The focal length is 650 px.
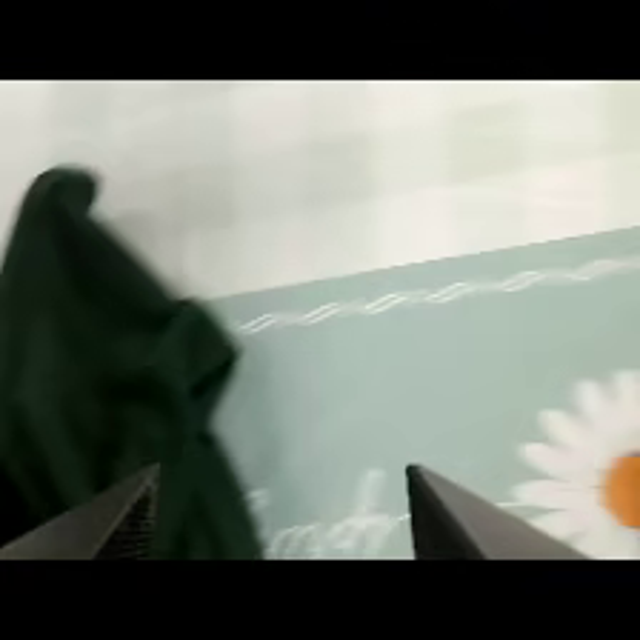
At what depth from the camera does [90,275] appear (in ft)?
1.263

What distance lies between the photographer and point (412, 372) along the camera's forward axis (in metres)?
0.356

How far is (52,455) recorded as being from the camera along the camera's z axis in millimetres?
367

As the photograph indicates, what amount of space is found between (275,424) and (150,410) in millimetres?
71

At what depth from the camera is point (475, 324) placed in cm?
35.1

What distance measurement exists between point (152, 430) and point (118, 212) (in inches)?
5.41

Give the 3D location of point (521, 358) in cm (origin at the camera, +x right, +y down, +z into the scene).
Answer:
(12.8, 0.1, 34.4)

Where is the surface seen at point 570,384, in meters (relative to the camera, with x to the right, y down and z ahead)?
(0.150, 0.014, 0.338)

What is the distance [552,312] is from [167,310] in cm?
21.0

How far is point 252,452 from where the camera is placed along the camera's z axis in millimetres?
372

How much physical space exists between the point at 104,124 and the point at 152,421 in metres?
0.191

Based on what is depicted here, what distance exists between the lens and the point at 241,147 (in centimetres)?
39.0

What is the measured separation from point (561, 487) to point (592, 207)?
0.480 ft

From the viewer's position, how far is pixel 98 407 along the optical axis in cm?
37.5

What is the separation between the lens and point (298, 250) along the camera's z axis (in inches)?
14.80

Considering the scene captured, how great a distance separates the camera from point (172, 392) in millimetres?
363

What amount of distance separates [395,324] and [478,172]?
0.308 ft

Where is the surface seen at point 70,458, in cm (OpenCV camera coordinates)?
(-11.7, 5.7, 36.8)
